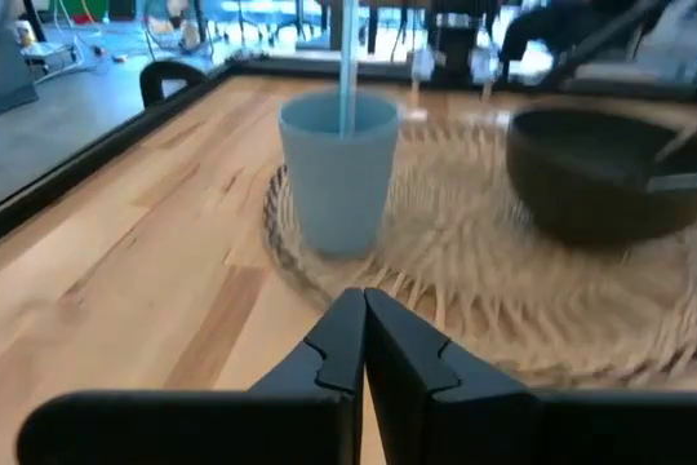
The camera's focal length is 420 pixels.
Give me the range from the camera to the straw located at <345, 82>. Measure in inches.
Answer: Approximately 11.4 inches
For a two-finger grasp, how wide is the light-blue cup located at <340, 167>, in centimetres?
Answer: Approximately 6.6 centimetres
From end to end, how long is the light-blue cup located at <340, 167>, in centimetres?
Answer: Approximately 11.6 centimetres
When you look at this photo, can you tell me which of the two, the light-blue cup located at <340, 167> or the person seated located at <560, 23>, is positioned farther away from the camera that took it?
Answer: The person seated
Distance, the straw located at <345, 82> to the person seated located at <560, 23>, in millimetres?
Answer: Approximately 2421 millimetres
